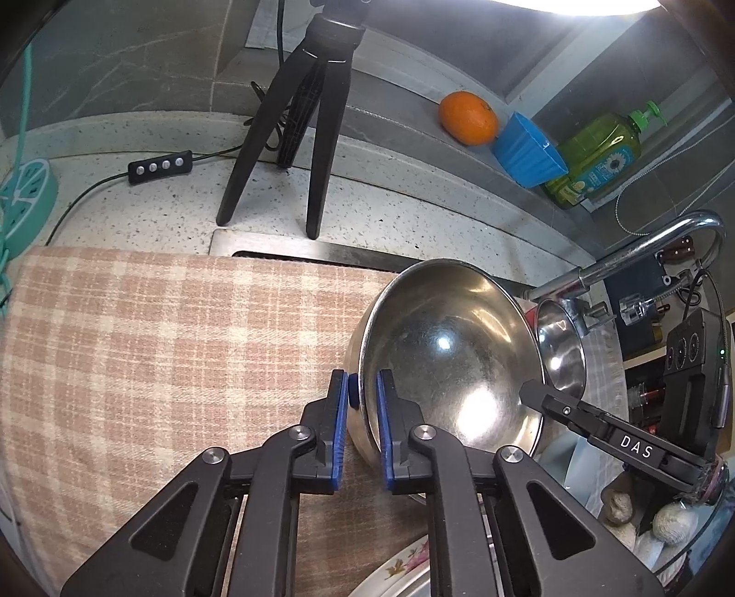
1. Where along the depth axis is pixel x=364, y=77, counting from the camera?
265 mm
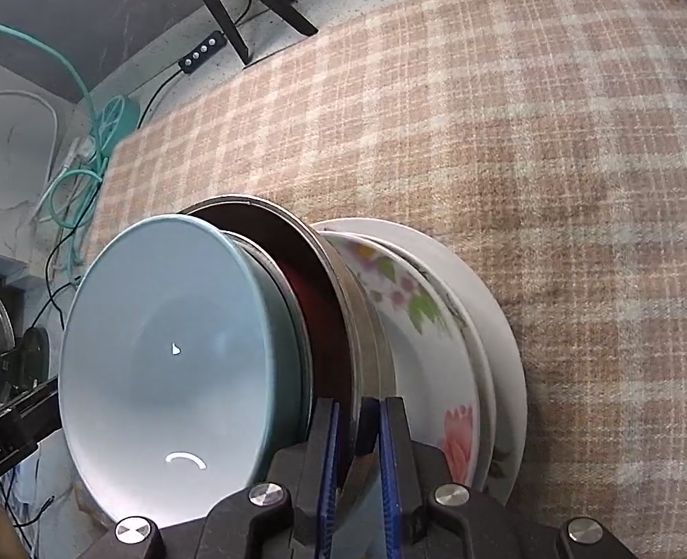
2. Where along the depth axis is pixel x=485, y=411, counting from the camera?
152 mm
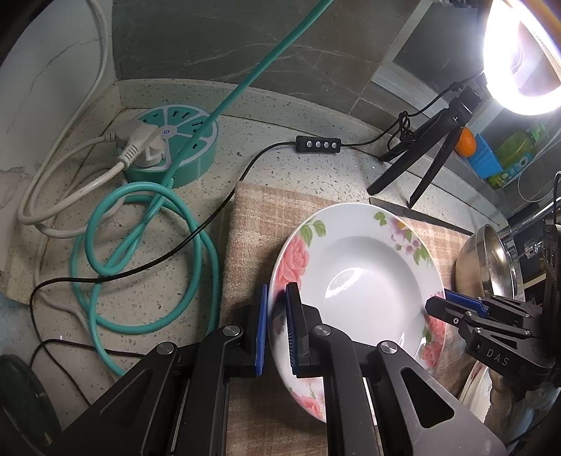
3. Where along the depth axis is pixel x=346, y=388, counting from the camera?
48 mm
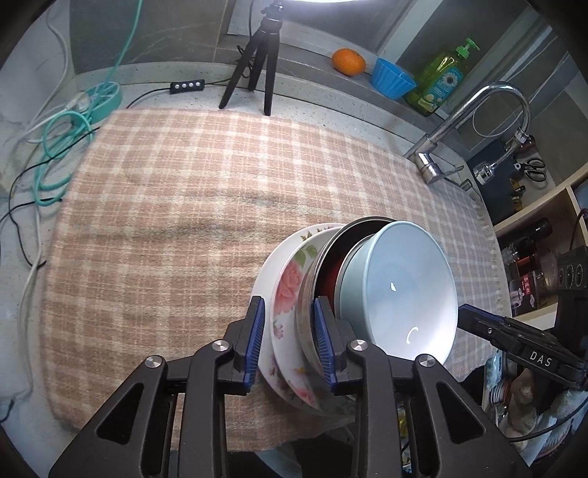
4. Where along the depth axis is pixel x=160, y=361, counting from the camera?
65 mm
